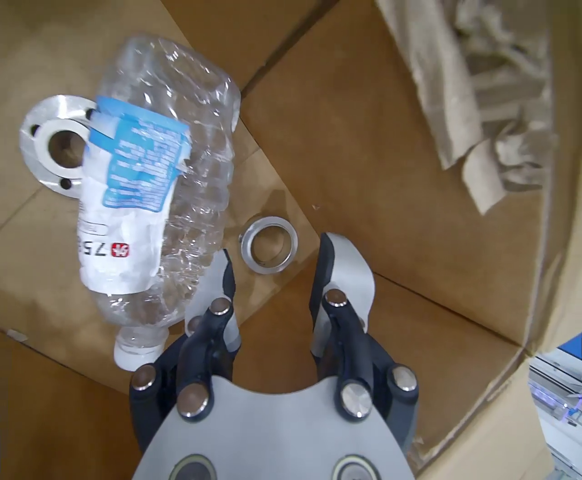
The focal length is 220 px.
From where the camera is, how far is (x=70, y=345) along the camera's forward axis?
5.94 inches

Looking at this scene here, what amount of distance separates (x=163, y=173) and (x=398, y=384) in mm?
122

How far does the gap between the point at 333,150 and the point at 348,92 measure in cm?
3.0

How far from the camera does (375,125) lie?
67 mm

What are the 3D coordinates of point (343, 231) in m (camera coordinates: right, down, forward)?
(0.039, -0.003, 0.150)

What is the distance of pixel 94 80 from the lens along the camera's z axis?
115 millimetres

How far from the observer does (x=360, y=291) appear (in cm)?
8.9

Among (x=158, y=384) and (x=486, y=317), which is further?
(x=486, y=317)

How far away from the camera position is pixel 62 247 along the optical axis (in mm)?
133

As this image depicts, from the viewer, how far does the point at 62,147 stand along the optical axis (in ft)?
0.390

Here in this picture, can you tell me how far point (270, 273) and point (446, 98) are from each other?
17.5 cm

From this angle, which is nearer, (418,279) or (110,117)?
(110,117)

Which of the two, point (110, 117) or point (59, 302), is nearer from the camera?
point (110, 117)

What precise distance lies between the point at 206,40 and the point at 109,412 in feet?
0.848

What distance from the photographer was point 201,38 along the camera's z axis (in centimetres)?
11.0

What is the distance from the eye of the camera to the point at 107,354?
0.536ft

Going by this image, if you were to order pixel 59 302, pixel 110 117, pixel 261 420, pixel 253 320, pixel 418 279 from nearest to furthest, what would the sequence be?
pixel 261 420, pixel 110 117, pixel 418 279, pixel 59 302, pixel 253 320

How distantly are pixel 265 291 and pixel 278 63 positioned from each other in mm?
171

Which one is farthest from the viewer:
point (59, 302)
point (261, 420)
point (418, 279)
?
point (59, 302)

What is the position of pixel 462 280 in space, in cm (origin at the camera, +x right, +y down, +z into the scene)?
(7.1, 1.7, 8.7)

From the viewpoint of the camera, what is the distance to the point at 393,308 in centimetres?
13.4

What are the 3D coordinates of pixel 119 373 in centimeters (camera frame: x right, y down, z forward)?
(-13.4, 11.0, 17.1)

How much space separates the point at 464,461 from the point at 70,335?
0.802ft
